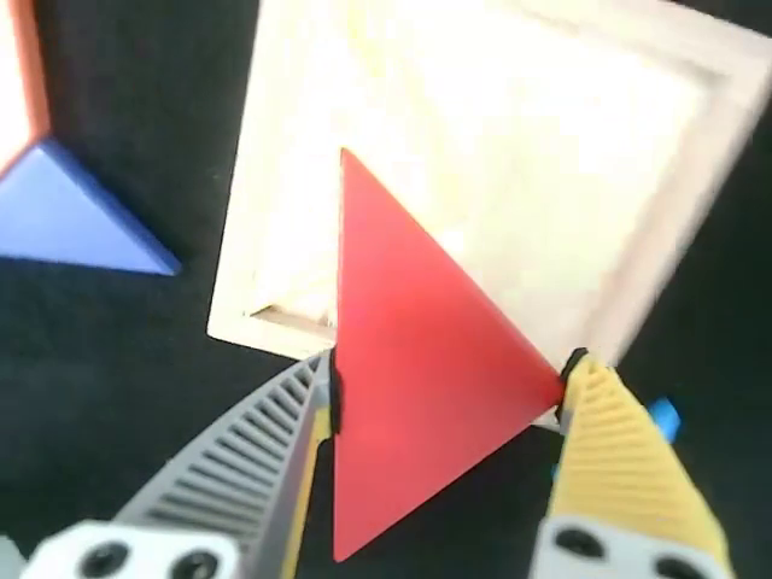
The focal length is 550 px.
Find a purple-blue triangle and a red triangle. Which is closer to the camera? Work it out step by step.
Purple-blue triangle: pixel (60, 217), depth ≈ 14.9 cm
Red triangle: pixel (443, 382), depth ≈ 12.2 cm
Comparison: 12.2 < 14.9
Closer: red triangle
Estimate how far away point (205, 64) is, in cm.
13.9
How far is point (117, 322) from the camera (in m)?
0.171
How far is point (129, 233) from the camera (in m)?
0.153
